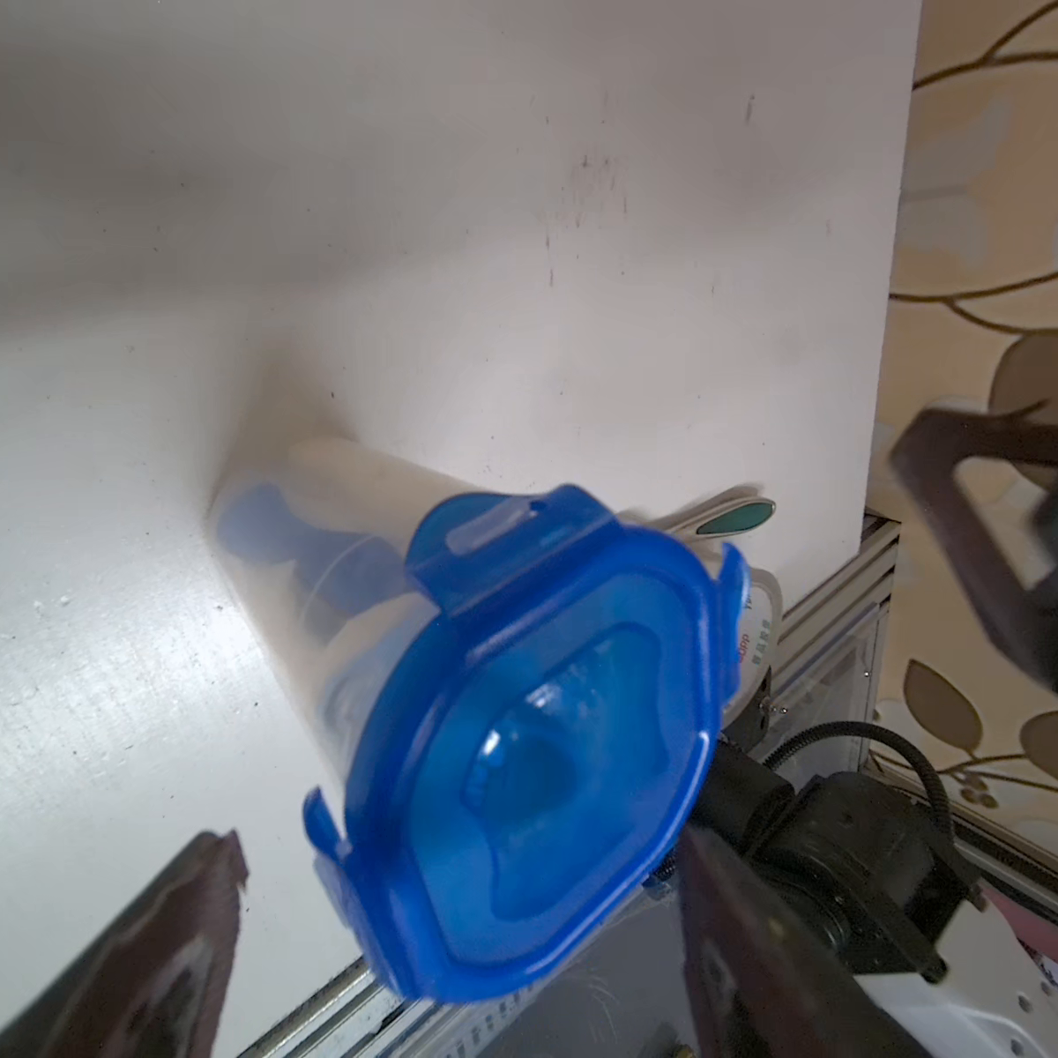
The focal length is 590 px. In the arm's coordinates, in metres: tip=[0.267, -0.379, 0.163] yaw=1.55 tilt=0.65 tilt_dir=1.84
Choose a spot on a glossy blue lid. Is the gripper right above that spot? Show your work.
Glossy blue lid: pixel (480, 809)
Where the gripper would land: (457, 860)
Gap right in the picture ≈ 0.003 m
Gap up in the picture ≈ 0.009 m
Picture right, in the arm's axes = (cos(yaw), sin(yaw)) = (cos(1.55), sin(1.55)) = (0.021, 1.000)
Picture up, in the arm's axes = (-sin(yaw), cos(yaw)) = (-1.000, 0.021)
Move = gap right · picture right + gap up · picture up = 0.003 · (0.021, 1.000) + 0.009 · (-1.000, 0.021) = (-0.009, 0.003) m
Target = tip + move = (0.267, -0.379) + (-0.009, 0.003) = (0.258, -0.376) m
Length of the move = √((-0.009)² + 0.003²) = 0.009 m
Lined up (within 0.02 m)? 0.009 < 0.02, so yes
